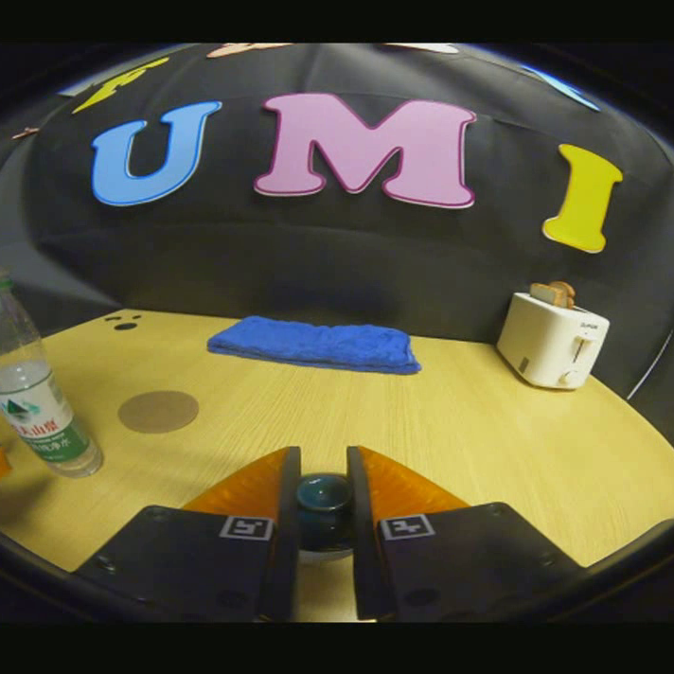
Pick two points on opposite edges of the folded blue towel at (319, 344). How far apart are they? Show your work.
Physical size ≈ 36.8 cm
Edge pixels: (214, 335), (412, 352)
Apparent size = √((412 - 214)² + (352 - 335)²) = 199 px
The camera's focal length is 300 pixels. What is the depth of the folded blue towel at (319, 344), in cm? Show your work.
Distance = focal length · physical size / apparent size = 300 · 36.8 / 199 = 55.5 cm
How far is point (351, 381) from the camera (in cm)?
46.0
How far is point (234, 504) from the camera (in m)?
0.085
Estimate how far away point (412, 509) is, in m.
0.082
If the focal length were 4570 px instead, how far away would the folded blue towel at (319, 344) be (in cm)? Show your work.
Distance = focal length · physical size / apparent size = 4570 · 36.8 / 199 = 845.1 cm
